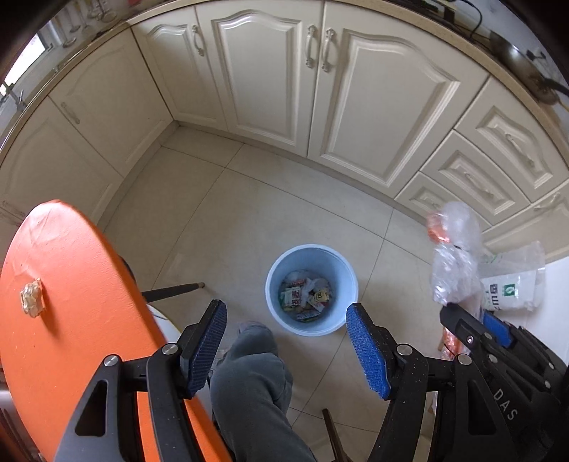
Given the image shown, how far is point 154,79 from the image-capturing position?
59.8 centimetres

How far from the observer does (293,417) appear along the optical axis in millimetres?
643

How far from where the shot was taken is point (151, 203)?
938 millimetres

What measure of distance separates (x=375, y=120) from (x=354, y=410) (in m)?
0.937

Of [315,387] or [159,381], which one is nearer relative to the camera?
[159,381]

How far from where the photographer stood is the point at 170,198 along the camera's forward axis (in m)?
0.946

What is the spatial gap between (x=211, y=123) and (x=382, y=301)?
1062mm

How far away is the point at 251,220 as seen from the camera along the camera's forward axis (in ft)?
3.014

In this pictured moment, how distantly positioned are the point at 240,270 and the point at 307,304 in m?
0.288

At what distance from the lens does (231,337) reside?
0.779 metres

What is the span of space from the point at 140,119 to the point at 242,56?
502 mm

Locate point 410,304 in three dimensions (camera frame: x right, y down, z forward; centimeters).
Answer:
(50.8, 24.5, 78.5)

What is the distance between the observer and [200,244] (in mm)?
895

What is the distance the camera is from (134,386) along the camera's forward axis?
58 mm

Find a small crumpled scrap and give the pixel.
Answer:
[32,297]

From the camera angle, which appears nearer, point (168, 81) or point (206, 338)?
point (206, 338)

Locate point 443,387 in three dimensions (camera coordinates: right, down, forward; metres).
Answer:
(0.061, 0.055, 0.056)
